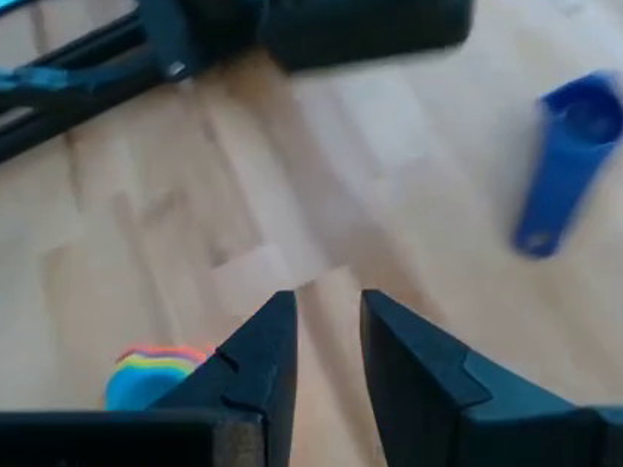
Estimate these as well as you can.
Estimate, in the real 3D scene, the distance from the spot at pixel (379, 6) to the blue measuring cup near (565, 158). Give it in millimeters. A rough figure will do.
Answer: 260mm
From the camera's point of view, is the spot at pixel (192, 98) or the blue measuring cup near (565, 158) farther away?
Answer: The farther one is the spot at pixel (192, 98).
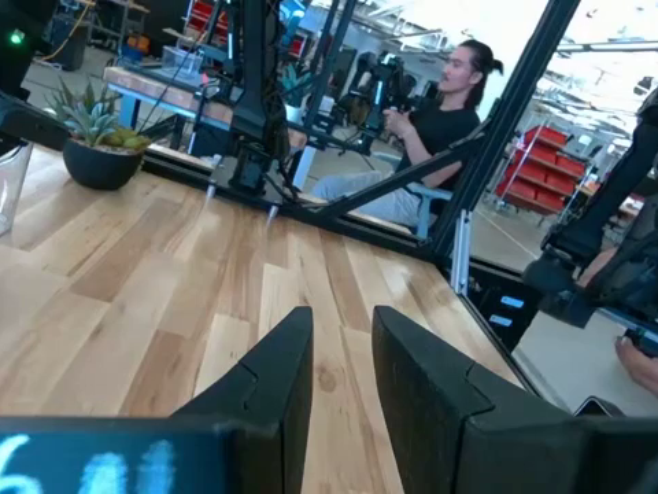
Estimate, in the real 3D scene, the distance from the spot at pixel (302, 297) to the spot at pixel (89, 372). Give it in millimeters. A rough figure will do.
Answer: 260mm
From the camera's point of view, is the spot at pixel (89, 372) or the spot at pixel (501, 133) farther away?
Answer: The farther one is the spot at pixel (501, 133).
